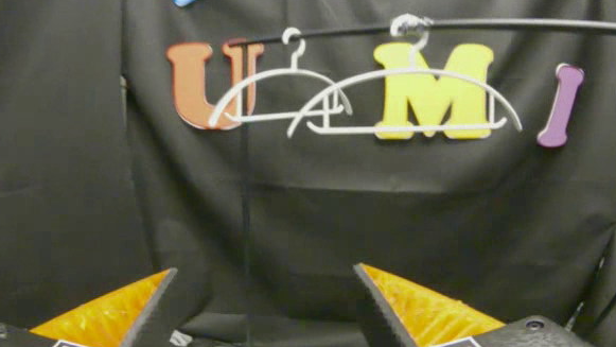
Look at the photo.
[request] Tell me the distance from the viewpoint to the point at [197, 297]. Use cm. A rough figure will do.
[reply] 118 centimeters
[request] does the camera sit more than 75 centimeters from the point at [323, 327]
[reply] yes
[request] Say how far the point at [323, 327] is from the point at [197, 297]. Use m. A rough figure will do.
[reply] 0.49 meters
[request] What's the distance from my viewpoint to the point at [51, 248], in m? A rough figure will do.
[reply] 0.72 meters
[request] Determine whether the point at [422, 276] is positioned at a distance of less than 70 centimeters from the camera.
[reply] no
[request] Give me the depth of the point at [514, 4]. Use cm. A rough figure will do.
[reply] 70 centimeters
